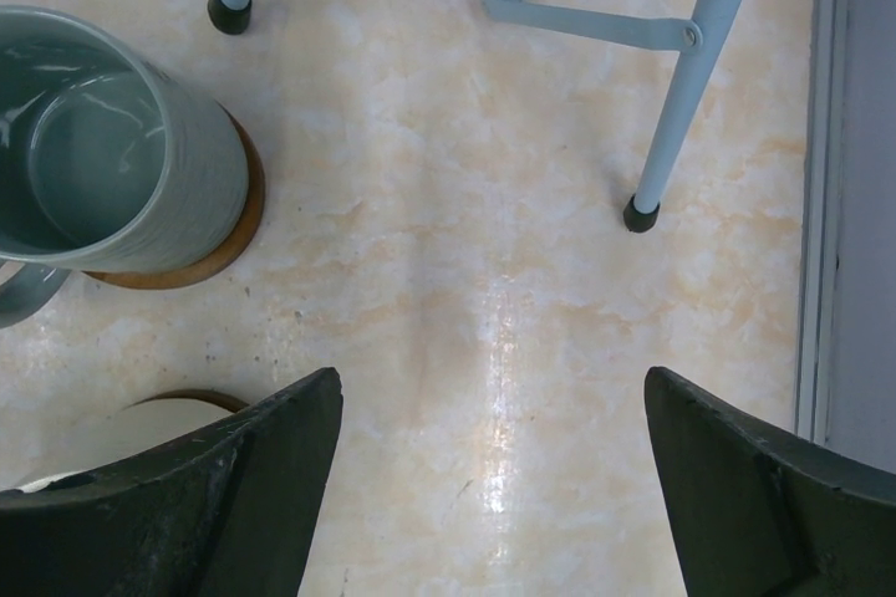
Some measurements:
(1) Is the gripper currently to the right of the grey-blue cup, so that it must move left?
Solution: Yes
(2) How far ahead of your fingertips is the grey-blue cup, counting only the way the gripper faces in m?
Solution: 0.147 m
